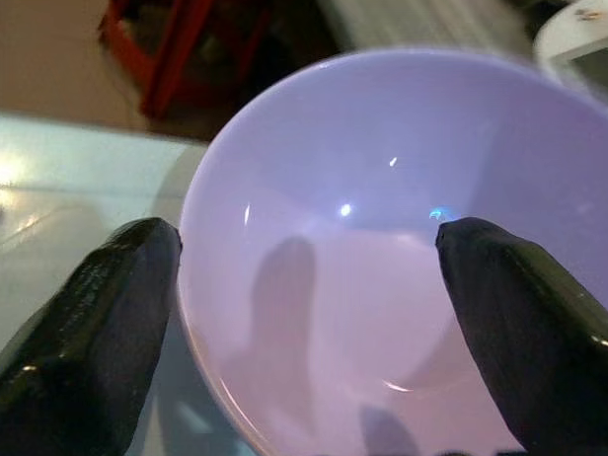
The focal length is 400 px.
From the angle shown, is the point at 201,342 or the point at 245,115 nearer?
the point at 201,342

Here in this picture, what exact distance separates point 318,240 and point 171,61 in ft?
3.460

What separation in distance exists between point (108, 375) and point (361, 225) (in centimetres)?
12.0

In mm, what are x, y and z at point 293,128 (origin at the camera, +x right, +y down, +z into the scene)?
(-4, -34, 136)

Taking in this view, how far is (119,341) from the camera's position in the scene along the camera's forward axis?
0.066m

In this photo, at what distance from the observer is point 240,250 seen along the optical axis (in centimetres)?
13.1

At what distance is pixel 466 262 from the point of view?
87 mm

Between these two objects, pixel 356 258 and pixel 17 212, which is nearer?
pixel 17 212

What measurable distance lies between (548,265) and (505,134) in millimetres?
99

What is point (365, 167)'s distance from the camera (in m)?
0.160

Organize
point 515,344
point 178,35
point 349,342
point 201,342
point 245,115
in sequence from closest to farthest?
point 515,344 → point 201,342 → point 245,115 → point 349,342 → point 178,35

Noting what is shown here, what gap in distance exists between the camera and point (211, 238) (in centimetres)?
11.7

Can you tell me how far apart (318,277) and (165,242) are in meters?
0.075

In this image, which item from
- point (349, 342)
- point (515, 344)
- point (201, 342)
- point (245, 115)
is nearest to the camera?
point (515, 344)

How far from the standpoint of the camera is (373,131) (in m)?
0.153

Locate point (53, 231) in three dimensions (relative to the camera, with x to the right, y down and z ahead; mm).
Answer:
(-80, 1, 127)

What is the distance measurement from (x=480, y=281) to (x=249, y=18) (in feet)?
3.408

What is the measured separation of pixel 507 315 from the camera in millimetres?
74

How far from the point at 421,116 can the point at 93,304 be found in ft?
0.430

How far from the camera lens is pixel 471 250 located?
0.085 metres

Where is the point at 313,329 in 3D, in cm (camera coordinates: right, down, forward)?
(0.3, 3.6, 14.1)

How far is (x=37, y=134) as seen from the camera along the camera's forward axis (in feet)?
0.452

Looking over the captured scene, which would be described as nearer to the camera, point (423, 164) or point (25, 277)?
point (25, 277)
